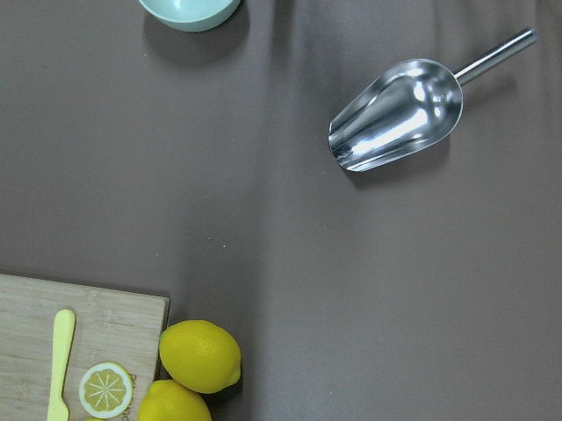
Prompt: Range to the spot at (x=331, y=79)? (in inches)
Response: Approx. 19.1 inches

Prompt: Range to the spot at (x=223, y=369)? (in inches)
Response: Approx. 15.7 inches

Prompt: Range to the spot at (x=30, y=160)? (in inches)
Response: Approx. 19.6 inches

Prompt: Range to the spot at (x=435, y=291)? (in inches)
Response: Approx. 17.5 inches

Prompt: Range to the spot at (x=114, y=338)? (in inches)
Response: Approx. 17.5 inches

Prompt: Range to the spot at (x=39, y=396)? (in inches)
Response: Approx. 17.5 inches

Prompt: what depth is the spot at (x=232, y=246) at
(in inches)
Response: Approx. 18.3 inches

